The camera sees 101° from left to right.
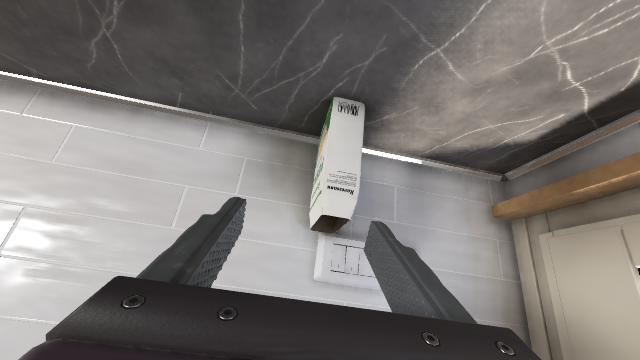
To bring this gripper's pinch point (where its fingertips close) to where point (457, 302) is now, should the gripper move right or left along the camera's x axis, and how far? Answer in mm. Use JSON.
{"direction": "right", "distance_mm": 63}

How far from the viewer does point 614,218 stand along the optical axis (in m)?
0.378

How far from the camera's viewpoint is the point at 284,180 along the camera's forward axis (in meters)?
0.496

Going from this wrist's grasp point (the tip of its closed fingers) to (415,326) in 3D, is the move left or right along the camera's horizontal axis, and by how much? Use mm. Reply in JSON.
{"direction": "right", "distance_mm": 34}

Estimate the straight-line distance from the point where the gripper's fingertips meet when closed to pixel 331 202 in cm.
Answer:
17.0

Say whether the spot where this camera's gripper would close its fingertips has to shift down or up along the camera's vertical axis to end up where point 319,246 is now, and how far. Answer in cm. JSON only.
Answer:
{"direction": "down", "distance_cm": 8.3}

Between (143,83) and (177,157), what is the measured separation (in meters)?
0.133

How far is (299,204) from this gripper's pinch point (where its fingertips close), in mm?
302

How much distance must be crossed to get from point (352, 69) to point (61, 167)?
497 mm

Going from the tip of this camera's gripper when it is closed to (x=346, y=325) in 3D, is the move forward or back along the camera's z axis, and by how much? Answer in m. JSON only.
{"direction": "back", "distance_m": 0.118}

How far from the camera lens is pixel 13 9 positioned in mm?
343

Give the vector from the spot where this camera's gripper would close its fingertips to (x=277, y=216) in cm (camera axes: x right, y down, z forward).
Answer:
(-6.7, 3.3, 28.5)

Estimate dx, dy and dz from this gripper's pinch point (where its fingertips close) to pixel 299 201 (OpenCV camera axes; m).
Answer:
(-0.029, 0.008, 0.303)

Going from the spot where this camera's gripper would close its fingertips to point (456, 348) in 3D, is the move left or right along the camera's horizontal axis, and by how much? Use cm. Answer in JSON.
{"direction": "right", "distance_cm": 4.3}

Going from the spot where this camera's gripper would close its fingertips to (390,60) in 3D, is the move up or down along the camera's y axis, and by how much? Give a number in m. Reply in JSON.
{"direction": "up", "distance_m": 0.187}

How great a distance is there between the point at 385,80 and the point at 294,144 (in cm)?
22.2

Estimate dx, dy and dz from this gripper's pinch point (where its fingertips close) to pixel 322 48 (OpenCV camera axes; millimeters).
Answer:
(12, -201, 156)

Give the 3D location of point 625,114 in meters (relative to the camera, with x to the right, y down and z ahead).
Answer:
(0.437, -0.094, 0.376)

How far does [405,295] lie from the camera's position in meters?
0.118

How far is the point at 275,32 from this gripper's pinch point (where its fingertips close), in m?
0.262
